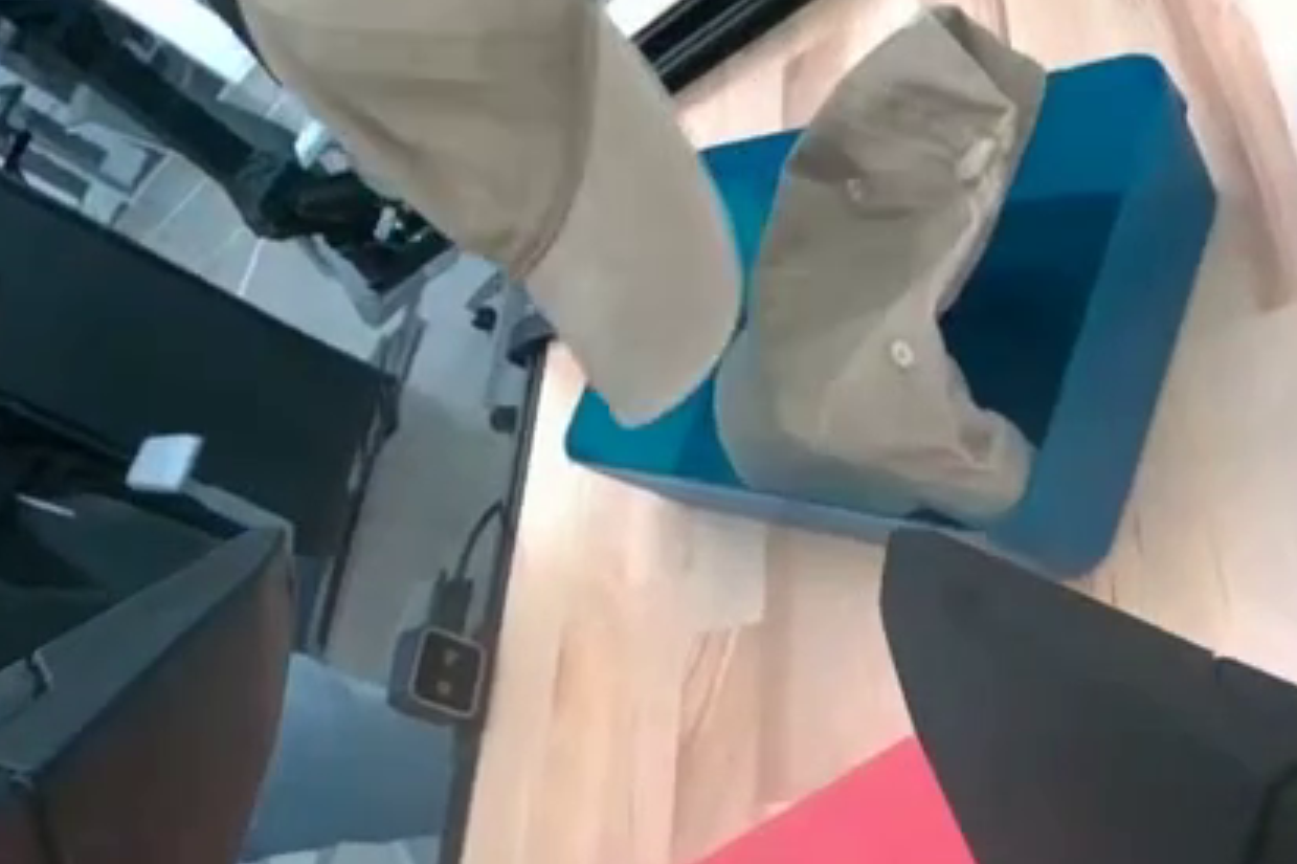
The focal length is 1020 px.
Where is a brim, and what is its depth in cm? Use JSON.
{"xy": [629, 281], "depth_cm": 33.3}
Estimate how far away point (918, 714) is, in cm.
9.9
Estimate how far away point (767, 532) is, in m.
0.487
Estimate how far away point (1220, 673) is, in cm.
7.2
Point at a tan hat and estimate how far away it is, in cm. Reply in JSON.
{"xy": [855, 425], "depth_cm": 32.5}
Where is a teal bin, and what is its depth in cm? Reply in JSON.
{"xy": [1113, 281], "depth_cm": 33.7}
